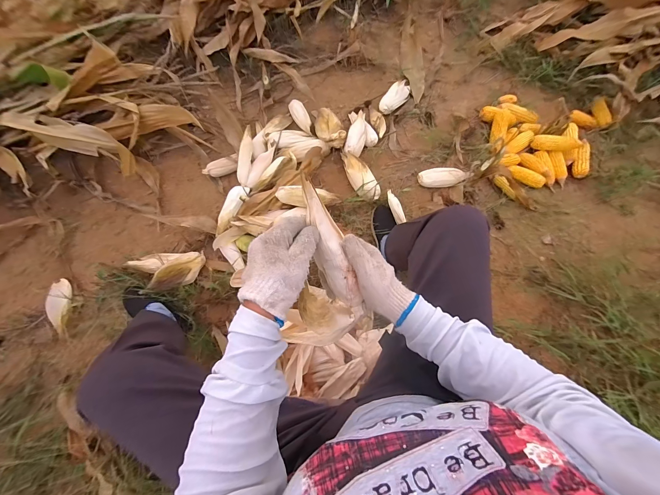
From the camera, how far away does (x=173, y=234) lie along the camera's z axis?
99.2 centimetres

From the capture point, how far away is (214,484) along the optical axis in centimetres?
27.9

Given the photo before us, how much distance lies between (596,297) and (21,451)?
5.196ft

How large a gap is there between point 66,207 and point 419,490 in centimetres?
130.3

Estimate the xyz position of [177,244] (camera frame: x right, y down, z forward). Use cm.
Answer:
(-52.2, -0.9, 98.0)

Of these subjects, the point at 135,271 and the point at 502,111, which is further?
the point at 502,111

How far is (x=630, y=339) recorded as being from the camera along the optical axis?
80.2 cm

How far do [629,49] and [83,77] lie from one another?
2.068 metres

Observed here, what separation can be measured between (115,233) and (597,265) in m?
1.552

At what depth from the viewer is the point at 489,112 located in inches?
44.91

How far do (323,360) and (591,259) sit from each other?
2.862 feet

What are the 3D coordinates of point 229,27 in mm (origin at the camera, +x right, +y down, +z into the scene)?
(-417, -910, 1188)

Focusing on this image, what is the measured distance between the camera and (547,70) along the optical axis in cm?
121.2

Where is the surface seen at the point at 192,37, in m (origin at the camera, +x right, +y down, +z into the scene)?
(-0.541, -0.826, 1.130)

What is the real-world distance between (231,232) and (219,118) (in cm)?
45.6

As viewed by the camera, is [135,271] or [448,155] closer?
[135,271]

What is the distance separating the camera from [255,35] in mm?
1209

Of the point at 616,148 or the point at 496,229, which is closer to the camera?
the point at 496,229

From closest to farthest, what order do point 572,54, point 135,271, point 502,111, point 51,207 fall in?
point 135,271 < point 51,207 < point 502,111 < point 572,54

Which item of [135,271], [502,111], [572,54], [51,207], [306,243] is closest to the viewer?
[306,243]

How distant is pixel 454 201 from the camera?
3.430 feet

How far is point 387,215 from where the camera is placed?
39.04 inches

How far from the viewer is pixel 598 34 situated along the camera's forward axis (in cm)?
134.4
